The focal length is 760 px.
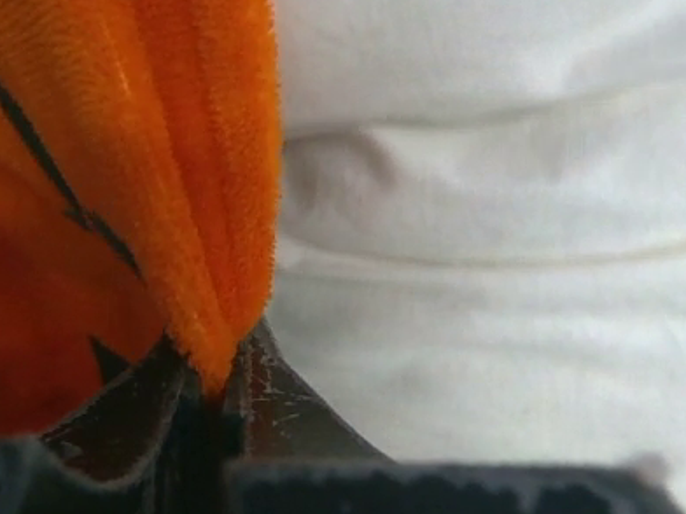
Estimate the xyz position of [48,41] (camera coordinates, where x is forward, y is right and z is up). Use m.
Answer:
(0.102, -0.042, 0.031)

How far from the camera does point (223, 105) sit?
107mm

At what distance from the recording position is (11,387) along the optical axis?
6.02 inches

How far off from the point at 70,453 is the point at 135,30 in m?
0.059

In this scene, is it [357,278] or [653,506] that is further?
[357,278]

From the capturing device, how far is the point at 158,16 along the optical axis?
10.2 centimetres

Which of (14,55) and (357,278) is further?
(357,278)

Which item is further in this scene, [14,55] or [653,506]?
[14,55]

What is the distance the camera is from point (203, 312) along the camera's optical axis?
0.371ft

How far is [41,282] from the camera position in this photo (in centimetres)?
14.7

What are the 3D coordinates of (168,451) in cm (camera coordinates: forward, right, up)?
(7.8, -1.8, -2.0)

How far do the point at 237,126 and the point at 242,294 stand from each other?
0.026 meters

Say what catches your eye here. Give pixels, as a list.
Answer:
- pillow (658,145)

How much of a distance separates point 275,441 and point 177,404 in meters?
0.016

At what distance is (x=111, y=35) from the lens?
0.331ft

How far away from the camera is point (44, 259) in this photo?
14.4 cm

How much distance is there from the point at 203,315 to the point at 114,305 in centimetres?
4.2

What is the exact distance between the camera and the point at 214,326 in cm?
11.7
